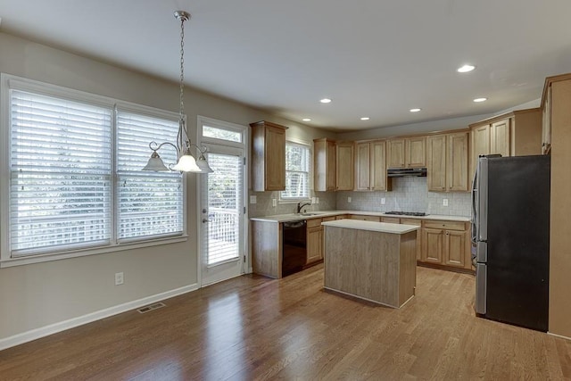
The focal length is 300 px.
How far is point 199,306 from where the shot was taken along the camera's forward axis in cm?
345

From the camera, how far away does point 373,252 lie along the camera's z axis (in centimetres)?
361

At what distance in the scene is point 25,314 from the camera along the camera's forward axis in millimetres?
2641

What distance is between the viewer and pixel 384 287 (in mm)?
3514

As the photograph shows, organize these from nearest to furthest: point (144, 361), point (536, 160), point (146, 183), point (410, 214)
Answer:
point (144, 361) < point (536, 160) < point (146, 183) < point (410, 214)

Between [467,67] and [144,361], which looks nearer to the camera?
[144,361]

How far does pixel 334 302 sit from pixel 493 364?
1.64 meters

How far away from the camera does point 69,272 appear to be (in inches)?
114

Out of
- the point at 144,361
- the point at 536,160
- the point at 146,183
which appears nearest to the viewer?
the point at 144,361

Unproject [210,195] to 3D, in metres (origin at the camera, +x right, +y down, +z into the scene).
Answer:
(-1.05, 0.07, 4.20)

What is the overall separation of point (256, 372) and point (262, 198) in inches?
122

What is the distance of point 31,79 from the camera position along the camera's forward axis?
8.72 ft

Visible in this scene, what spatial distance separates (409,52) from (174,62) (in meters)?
2.33

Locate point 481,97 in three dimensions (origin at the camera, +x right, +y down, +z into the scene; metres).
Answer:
(2.72, -1.29, 4.18)

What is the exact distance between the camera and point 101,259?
3105mm

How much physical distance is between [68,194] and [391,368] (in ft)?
10.6

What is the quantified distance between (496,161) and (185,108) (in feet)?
11.9

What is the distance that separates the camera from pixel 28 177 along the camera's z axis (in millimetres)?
2658

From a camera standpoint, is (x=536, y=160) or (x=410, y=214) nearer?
(x=536, y=160)

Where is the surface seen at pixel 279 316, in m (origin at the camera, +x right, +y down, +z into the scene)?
(-0.06, 1.33, 3.19)

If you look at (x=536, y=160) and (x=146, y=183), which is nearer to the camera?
(x=536, y=160)

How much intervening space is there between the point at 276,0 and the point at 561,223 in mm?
3107

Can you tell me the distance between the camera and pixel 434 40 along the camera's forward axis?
2.58 meters
